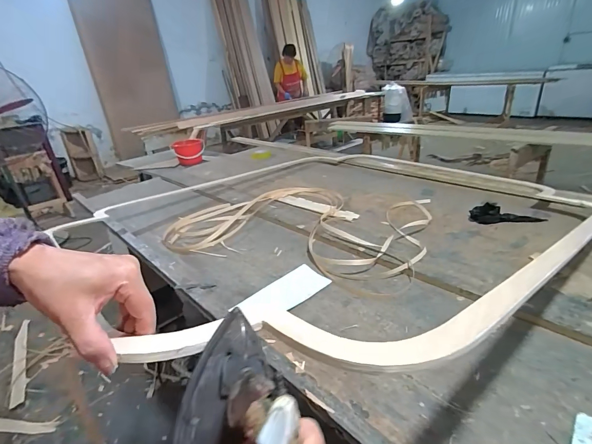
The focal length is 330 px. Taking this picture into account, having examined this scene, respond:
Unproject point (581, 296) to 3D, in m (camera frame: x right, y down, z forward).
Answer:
(0.583, 0.152, 0.667)

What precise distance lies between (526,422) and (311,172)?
137.9 cm

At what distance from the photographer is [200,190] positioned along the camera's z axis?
1491 mm

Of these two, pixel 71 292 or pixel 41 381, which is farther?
pixel 41 381

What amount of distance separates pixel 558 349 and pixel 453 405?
0.23m

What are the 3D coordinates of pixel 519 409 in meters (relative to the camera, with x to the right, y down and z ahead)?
(0.326, 0.274, 0.476)

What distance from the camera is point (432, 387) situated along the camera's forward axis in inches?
20.41

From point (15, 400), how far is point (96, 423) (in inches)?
19.94

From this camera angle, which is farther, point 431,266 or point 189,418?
point 431,266

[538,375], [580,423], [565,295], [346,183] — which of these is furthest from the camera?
[346,183]

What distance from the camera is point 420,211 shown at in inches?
44.02

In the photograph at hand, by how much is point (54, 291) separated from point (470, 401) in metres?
0.56

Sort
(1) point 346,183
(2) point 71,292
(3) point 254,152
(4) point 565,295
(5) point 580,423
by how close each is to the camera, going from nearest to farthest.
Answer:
1. (2) point 71,292
2. (5) point 580,423
3. (4) point 565,295
4. (1) point 346,183
5. (3) point 254,152

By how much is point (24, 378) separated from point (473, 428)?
85.16 inches

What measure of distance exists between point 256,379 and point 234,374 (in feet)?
0.08

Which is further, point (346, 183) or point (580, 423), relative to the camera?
point (346, 183)

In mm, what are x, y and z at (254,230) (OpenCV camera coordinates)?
(-141, 29, 1103)

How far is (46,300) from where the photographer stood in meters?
0.26

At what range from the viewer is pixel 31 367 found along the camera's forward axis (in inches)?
70.33

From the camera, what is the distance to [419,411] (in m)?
0.49

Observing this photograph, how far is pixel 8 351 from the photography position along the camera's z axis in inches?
75.40

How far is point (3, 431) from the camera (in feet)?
4.76

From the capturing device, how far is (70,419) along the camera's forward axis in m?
1.46
